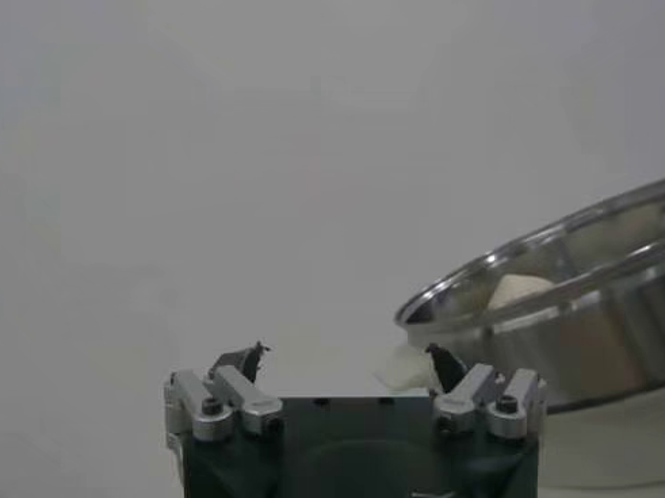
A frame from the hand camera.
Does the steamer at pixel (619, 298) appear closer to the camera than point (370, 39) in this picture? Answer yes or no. Yes
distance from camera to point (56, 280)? The photo places point (56, 280) at a depth of 23.4 inches.
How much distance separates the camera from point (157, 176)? Point (157, 176) is at a depth of 24.7 inches.
